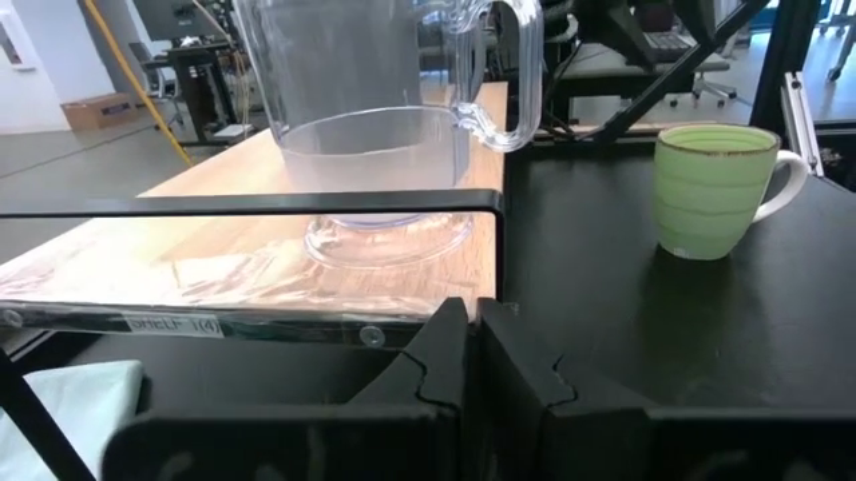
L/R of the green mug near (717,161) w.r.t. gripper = Right.
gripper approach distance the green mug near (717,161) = 0.236 m.
